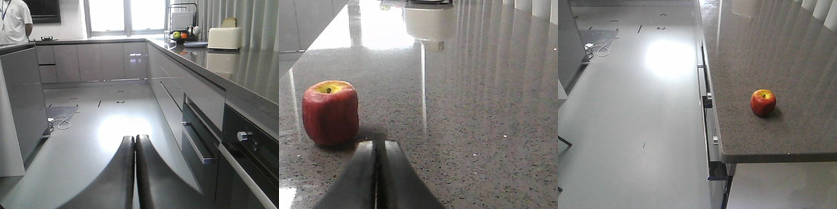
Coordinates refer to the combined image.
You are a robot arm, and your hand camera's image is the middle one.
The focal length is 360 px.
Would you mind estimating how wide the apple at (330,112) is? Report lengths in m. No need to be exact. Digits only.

0.06

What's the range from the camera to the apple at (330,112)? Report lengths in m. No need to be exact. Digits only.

0.40

